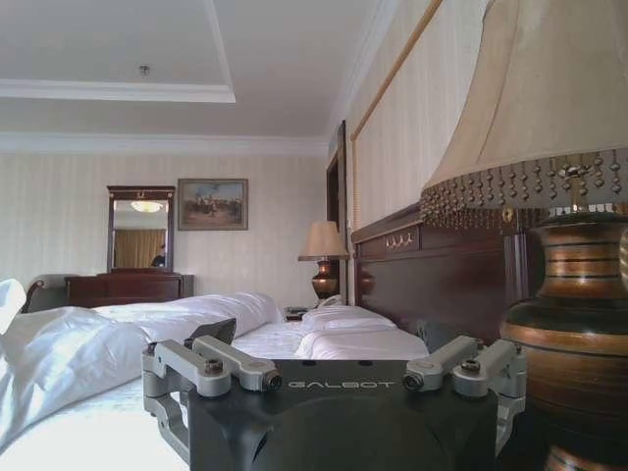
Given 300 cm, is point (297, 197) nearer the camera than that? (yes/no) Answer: no
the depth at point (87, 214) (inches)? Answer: Around 171.9 in.
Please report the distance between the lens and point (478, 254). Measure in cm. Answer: It's about 114.1 cm away.
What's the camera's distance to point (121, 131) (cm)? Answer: Around 435.1 cm.
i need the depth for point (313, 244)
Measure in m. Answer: I'd estimate 3.198 m.
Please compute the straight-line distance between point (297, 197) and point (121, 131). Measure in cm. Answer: 214.7 cm or so.
